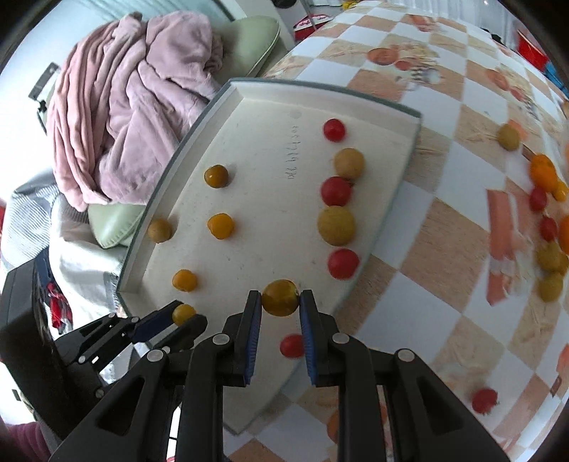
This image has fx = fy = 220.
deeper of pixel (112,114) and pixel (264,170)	pixel (112,114)
